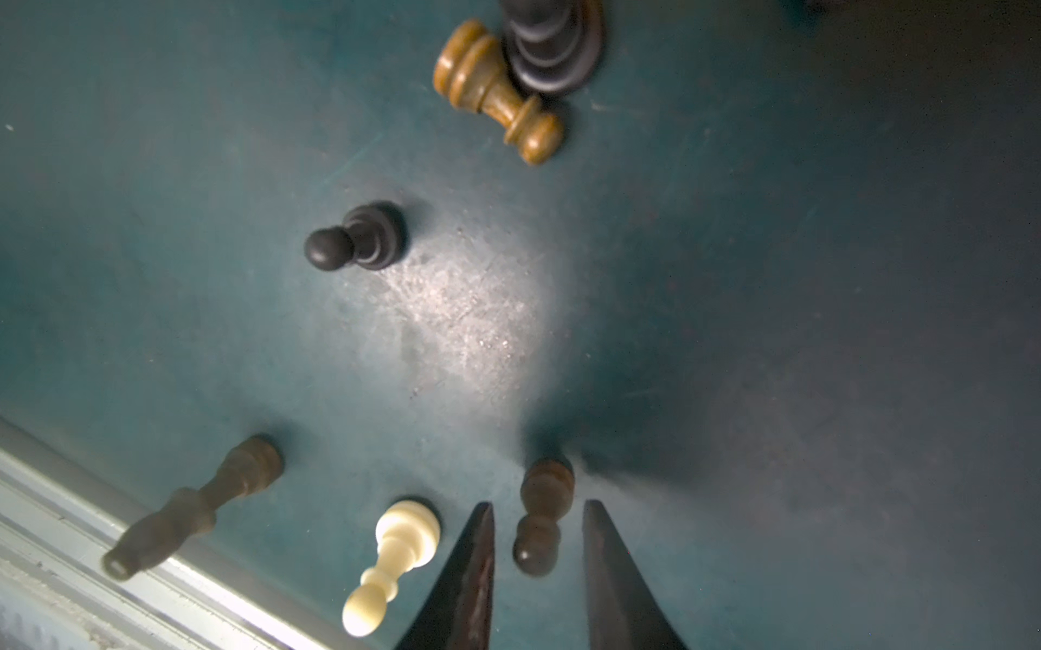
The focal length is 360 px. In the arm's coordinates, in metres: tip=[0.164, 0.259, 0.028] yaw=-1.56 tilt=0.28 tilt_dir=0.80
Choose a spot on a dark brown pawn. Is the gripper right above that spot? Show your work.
Dark brown pawn: pixel (541, 522)
Spot straight below the gripper: (527, 528)
Gap right in the image: about 0.003 m
Gap up in the image: about -0.001 m
Image right, in the arm's axes = (cos(yaw), sin(yaw)) = (cos(-1.56), sin(-1.56)) = (0.011, -1.000)
Image up, in the arm's axes = (-sin(yaw), cos(yaw)) = (1.000, 0.011)
Move = gap right * image right + gap up * image up = 0.003 * (0.011, -1.000) + (-0.001) * (1.000, 0.011) = (-0.001, -0.003) m
New position = tip + move = (0.164, 0.259) + (-0.001, -0.003) = (0.163, 0.256) m
Length of the move = sqrt((-0.001)^2 + (-0.003)^2) = 0.003 m
Lined up (within 0.02 m)? 0.003 < 0.02, so yes
